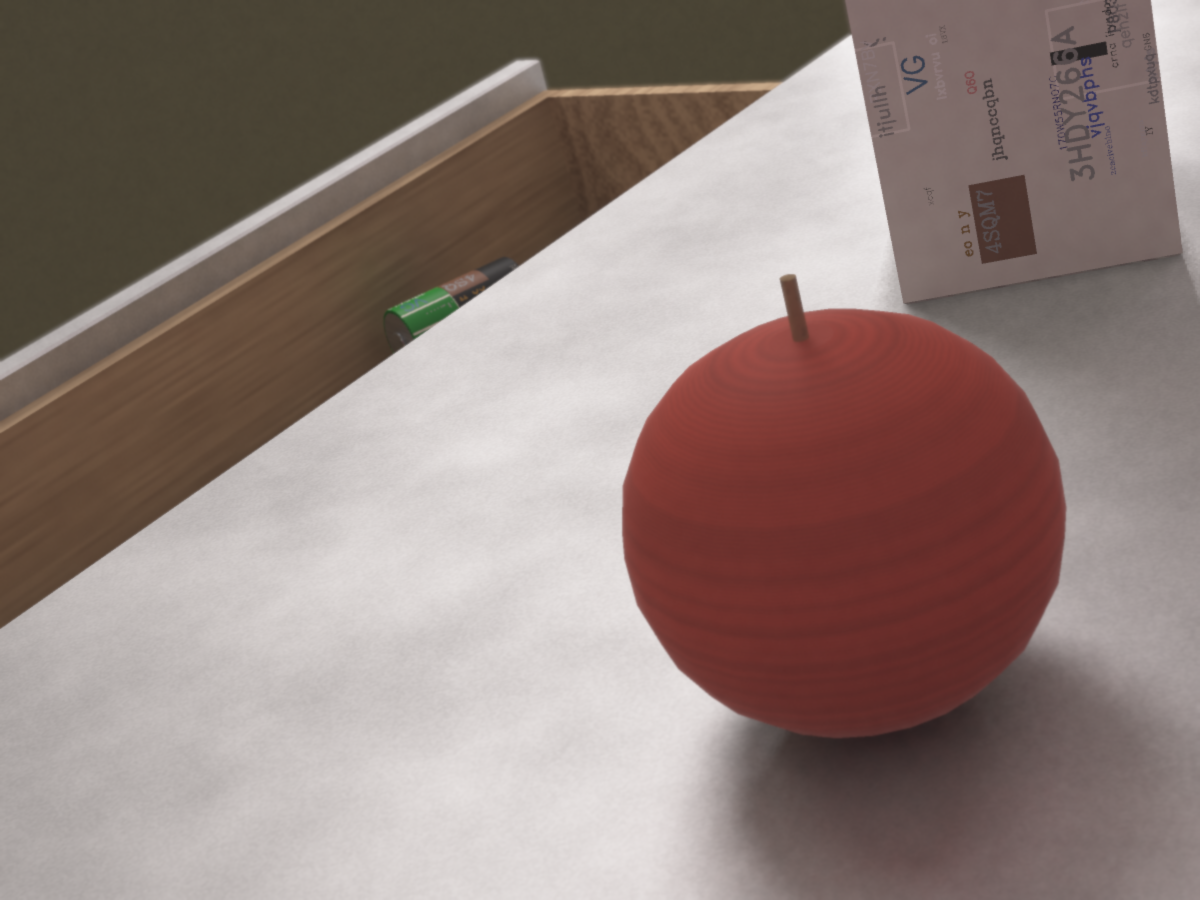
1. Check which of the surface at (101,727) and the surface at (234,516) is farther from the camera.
the surface at (234,516)
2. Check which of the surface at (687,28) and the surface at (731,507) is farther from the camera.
the surface at (687,28)
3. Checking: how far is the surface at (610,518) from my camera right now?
The camera is 16.0 inches from the surface at (610,518).
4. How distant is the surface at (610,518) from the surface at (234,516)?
Roughly 3.8 inches in a straight line.
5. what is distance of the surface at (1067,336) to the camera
Roughly 16.9 inches from the viewpoint.
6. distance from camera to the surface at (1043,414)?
Depth: 15.8 inches.
